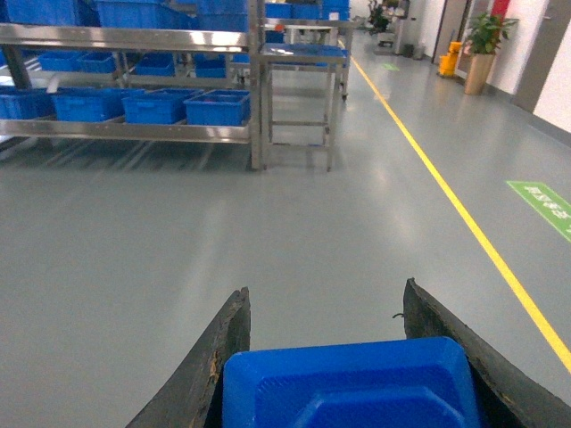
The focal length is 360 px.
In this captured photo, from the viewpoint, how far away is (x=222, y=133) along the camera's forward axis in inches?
90.32

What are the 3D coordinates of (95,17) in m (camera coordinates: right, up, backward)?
(-1.175, 1.232, -2.140)

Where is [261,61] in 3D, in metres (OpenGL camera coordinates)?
(-0.197, 1.025, -2.270)

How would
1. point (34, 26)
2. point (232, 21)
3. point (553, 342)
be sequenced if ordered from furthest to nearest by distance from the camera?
point (232, 21) → point (34, 26) → point (553, 342)

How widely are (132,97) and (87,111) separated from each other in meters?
0.288

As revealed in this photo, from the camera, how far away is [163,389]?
0.062m

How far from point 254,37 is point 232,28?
1.324 ft

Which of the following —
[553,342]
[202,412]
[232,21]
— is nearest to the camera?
[202,412]

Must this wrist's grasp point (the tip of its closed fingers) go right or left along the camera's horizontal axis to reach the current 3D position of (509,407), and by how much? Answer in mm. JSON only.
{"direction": "right", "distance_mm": 27}

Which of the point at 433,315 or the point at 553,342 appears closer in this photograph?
the point at 433,315

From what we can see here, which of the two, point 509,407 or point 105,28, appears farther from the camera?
point 105,28

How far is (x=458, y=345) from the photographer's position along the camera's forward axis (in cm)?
6.6

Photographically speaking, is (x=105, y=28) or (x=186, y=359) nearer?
(x=186, y=359)

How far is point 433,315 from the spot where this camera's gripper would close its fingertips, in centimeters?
3.2

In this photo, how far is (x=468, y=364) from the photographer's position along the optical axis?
64mm

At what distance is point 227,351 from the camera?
0.067 meters

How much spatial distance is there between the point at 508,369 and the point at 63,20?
256.8cm

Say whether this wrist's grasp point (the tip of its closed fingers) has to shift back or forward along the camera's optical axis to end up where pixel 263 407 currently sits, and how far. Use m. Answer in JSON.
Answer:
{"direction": "back", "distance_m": 0.038}

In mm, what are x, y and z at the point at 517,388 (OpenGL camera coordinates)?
(39, -29, -62)

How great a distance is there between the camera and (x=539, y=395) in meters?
0.062

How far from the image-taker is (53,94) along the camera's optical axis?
7.586 feet

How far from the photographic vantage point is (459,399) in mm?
66

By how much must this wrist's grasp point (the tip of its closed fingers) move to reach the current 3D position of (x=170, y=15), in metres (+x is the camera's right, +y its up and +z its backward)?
(-0.766, 1.314, -2.125)

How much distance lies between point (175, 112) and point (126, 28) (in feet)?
1.760

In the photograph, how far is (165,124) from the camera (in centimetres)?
230.6
